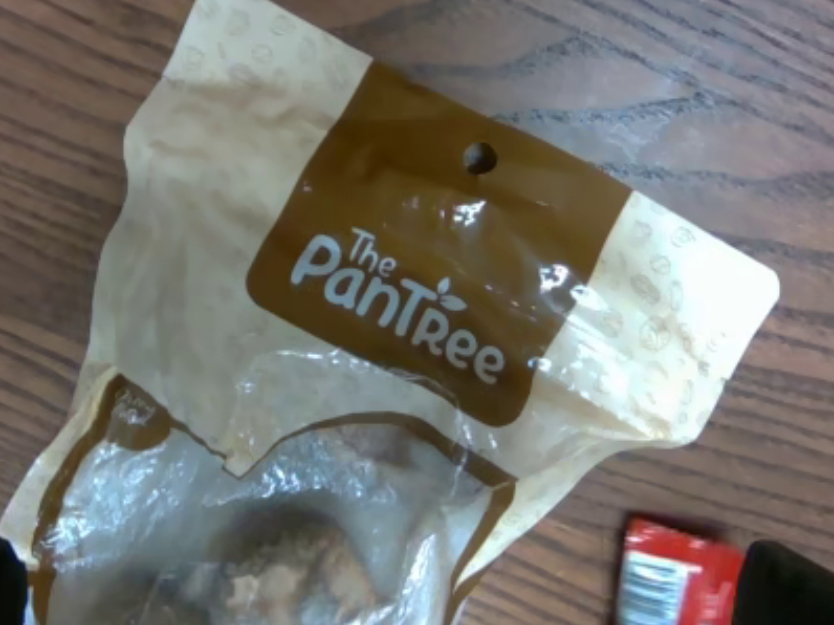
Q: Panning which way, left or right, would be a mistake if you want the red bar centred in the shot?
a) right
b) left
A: b
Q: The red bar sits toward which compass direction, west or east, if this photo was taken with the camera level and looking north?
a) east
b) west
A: a
